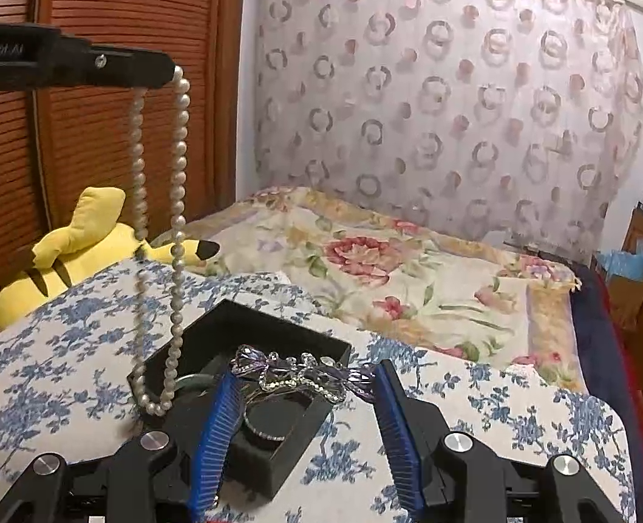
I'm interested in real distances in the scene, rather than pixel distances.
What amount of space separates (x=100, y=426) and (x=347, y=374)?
10.11 inches

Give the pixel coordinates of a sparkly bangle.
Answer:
(275, 430)

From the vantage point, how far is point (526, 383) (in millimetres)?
333

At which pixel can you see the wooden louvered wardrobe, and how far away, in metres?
[114,19], 0.765 metres

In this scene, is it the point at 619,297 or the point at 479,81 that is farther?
the point at 479,81

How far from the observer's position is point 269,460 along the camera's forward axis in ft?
0.643

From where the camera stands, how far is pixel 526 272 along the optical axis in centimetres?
118.8

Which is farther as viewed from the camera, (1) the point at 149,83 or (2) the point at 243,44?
(2) the point at 243,44

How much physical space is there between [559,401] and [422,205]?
6.239 feet

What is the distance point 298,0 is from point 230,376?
2380 millimetres

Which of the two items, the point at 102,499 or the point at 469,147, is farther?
the point at 469,147

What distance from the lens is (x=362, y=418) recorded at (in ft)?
0.976

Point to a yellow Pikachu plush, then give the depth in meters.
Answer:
(78,256), 0.651 meters

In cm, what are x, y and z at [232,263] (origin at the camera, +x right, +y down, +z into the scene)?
(-24.9, 0.6, 102.8)

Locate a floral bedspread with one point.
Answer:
(369, 256)

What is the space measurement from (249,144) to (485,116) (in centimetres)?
148.0

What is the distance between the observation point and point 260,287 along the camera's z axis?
32.59 inches

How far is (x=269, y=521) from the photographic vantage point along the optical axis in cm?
20.8

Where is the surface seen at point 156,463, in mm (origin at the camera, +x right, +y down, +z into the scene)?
(-35, 43, 67)

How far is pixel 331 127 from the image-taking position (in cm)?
213.1

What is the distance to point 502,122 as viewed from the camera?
174.9 centimetres

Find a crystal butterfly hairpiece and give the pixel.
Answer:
[302,369]

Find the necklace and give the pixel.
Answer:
(181,207)
